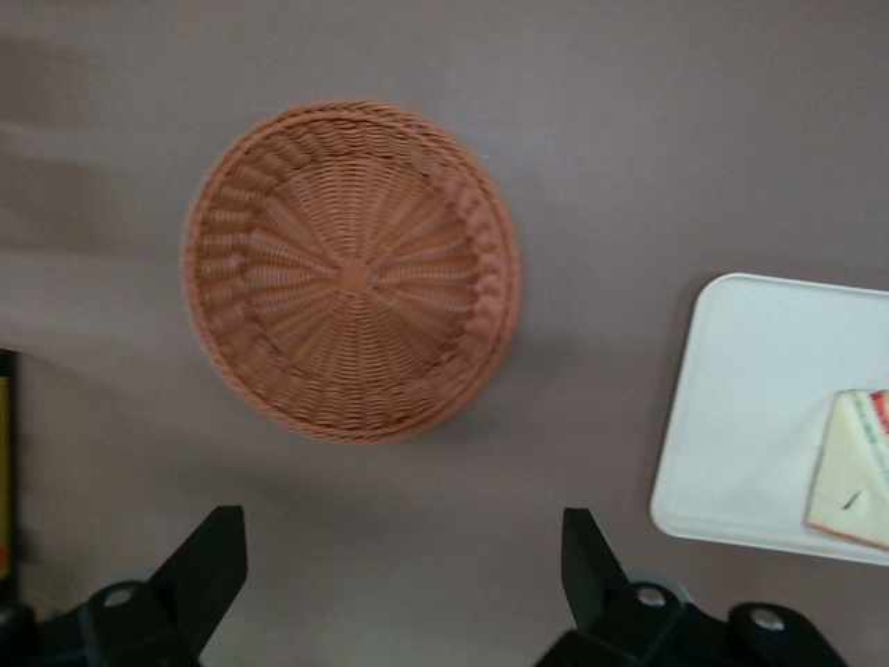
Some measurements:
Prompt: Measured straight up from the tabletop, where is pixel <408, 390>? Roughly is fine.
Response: 2 cm

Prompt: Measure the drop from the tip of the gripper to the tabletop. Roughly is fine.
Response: 36 cm

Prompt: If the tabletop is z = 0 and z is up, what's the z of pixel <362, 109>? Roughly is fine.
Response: 6 cm

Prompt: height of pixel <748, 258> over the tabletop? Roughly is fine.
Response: 0 cm

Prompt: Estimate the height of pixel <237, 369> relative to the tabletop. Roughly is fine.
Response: 5 cm

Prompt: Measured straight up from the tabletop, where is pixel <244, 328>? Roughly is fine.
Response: 2 cm

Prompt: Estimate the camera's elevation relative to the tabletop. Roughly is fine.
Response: 51 cm

